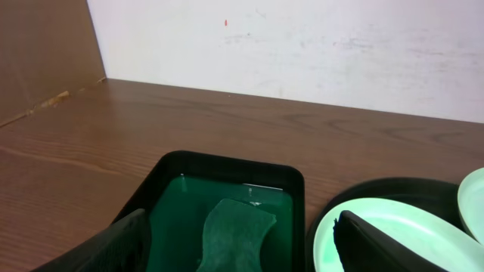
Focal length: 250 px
Measured sideways from the fingers, the position of the green sponge is 0.6 centimetres to the left.
Measured sideways from the fingers, the position of the white plate at pixel (x=471, y=188) is 28.8 centimetres to the right.
The z-distance from the camera to the green sponge is 25.4 centimetres.
The camera is separated from the white plate at pixel (x=471, y=188) by 30.8 centimetres.
